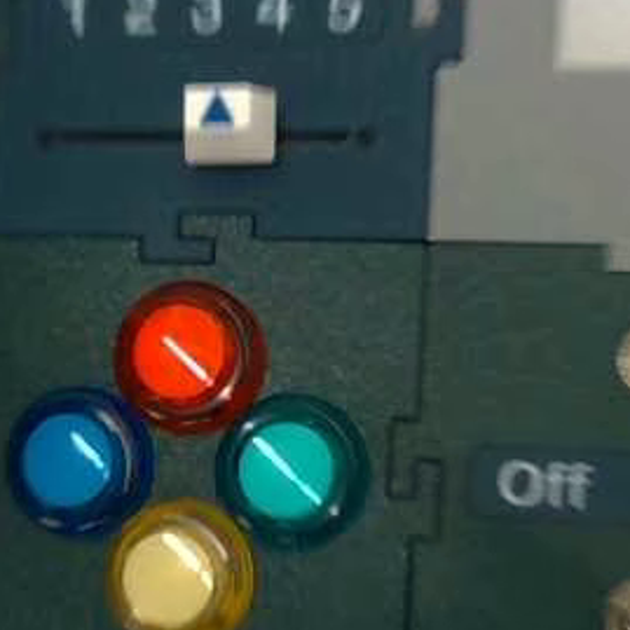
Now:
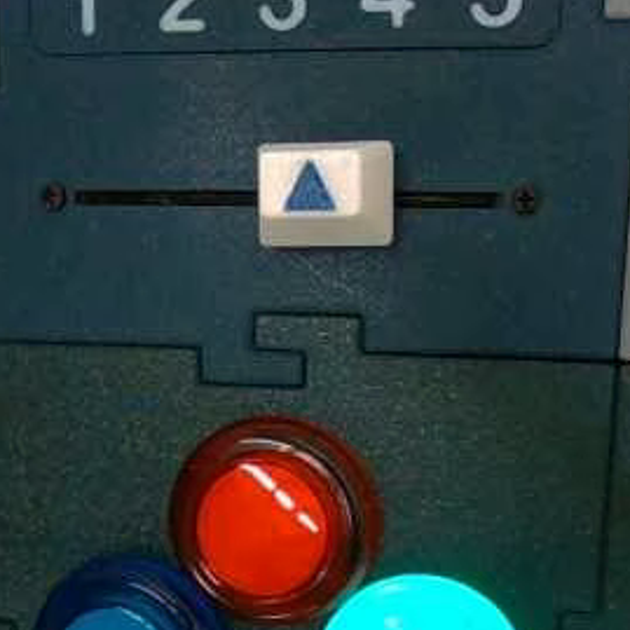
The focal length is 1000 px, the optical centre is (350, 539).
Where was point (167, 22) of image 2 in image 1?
[130, 28]
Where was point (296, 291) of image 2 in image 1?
[210, 197]
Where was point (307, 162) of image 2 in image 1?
[216, 95]
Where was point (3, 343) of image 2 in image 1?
[0, 233]
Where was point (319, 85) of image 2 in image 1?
[229, 64]
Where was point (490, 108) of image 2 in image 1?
[341, 79]
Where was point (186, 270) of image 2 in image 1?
[135, 185]
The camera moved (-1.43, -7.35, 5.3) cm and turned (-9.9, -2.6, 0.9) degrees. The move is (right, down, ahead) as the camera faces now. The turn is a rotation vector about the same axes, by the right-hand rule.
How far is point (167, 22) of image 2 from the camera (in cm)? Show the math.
Match in image 1: (130, 28)
Lens distortion: small
Without the rotation = (130, 28) rotated by (9.9, 2.6, -0.9) degrees = (145, -203)
Shift in y = -203 - 22 = -225 px
Pixels from centre = -203 - 539 = -742 px
Depth = (focal length * move down - pixels from centre * move ahead) / shift = (1000 * (-7.35) - (-742) * 5.3) / (-225) = (-7350 - (-3932.6)) / (-225) = -3417.4 / (-225) = 15.2 cm
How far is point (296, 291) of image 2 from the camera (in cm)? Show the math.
Match in image 1: (210, 197)
Lens distortion: small
Without the rotation = (210, 197) rotated by (9.9, 2.6, -0.9) degrees = (240, -6)
Shift in y = -6 - 291 = -297 px
Pixels from centre = -6 - 539 = -545 px
Depth = (focal length * move down - pixels from centre * move ahead) / shift = (1000 * (-7.35) - (-545) * 5.3) / (-297) = (-7350 - (-2888.5)) / (-297) = -4461.5 / (-297) = 15.0 cm
